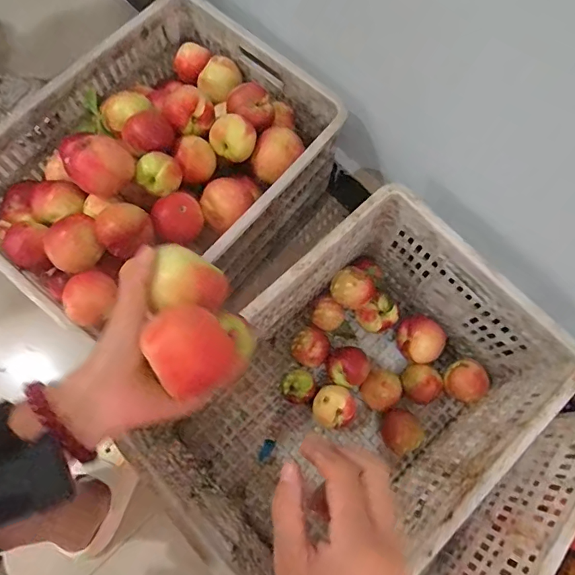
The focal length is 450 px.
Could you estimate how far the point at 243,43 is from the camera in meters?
0.691

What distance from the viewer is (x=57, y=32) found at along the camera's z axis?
1016mm

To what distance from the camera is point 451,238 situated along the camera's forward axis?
1.910 ft

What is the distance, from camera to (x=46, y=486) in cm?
25.3

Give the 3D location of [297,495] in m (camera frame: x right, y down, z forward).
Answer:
(0.006, 0.129, 0.278)

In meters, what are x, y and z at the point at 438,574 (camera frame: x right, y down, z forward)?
(0.221, 0.419, 0.656)

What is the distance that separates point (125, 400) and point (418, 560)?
362mm

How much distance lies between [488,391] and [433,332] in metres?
0.130

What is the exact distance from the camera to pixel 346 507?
0.260m

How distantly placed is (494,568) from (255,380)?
42.0cm

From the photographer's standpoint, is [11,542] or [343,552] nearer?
[343,552]

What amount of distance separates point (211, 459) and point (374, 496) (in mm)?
503

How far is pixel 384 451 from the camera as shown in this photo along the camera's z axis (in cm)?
73.3

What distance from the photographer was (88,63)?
65.0 centimetres

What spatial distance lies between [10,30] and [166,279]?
3.188 ft

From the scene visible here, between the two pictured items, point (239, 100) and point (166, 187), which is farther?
point (239, 100)

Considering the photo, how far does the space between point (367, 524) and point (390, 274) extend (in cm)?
56.2

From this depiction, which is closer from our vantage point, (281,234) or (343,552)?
(343,552)

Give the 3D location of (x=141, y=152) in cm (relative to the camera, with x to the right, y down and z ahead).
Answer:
(-18.8, -17.5, 58.0)

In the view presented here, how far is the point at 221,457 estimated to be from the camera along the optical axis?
72.6 cm

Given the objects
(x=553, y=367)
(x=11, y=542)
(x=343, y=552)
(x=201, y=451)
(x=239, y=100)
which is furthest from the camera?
(x=201, y=451)

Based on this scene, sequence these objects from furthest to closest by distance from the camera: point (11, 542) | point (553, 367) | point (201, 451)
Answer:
point (201, 451) > point (553, 367) > point (11, 542)

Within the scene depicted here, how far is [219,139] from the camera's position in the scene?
2.025 feet
